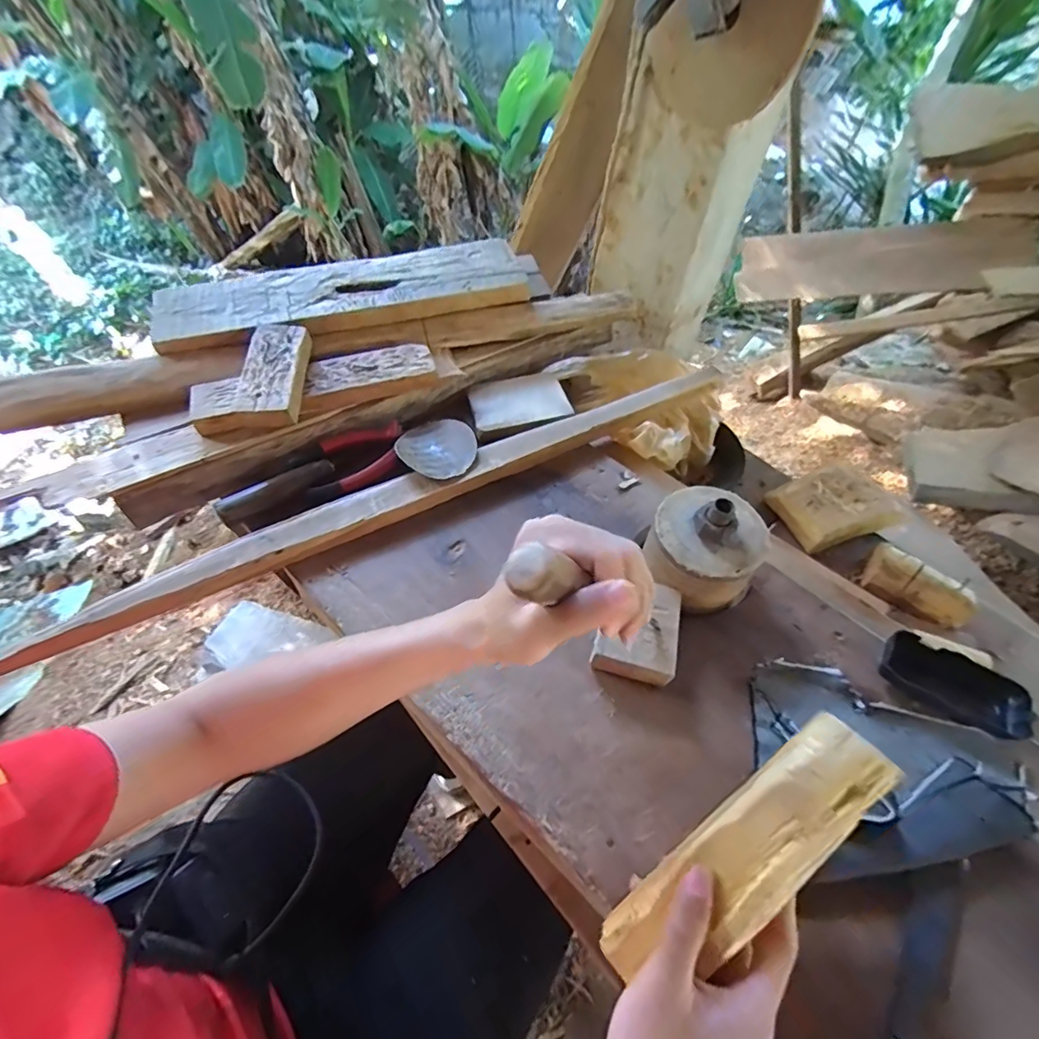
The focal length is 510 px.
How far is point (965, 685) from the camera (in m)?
0.428
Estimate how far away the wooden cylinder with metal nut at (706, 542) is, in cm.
48.2
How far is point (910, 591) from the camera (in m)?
0.581
